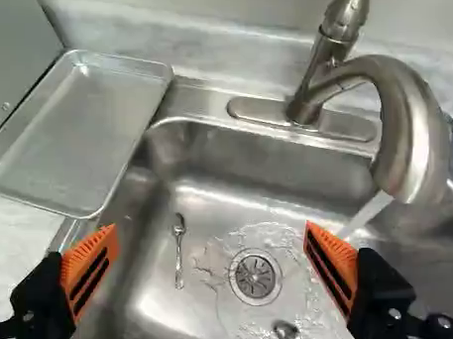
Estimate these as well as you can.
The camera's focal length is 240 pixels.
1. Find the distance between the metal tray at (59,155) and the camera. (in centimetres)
39.3 cm
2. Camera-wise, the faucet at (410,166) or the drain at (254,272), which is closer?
the faucet
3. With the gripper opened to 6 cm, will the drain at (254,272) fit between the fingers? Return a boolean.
false
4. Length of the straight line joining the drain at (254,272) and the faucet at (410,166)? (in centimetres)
40.3 cm
